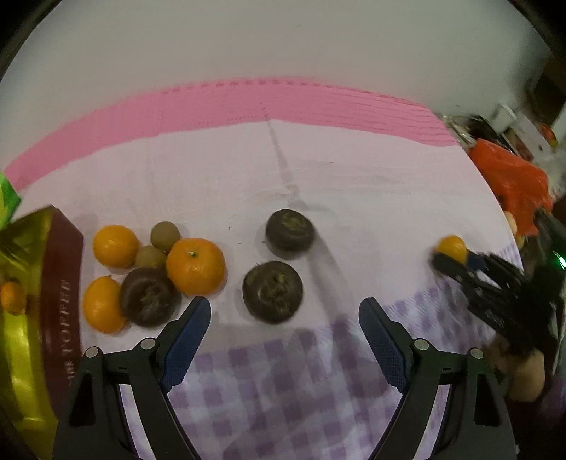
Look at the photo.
dist the dark round fruit at pixel [272, 292] to the spot at [152, 170]: 181 mm.
Distance (the spot at [405, 245], the spot at [416, 109]): 392 mm.
the spot at [405, 245] farther than the dark round fruit at pixel [272, 292] by: 61 mm.
the spot at [152, 170] range from camera: 194 mm.
viewer distance to the spot at [446, 189]: 263 mm.
distance from camera to the spot at [416, 109]: 365 mm.
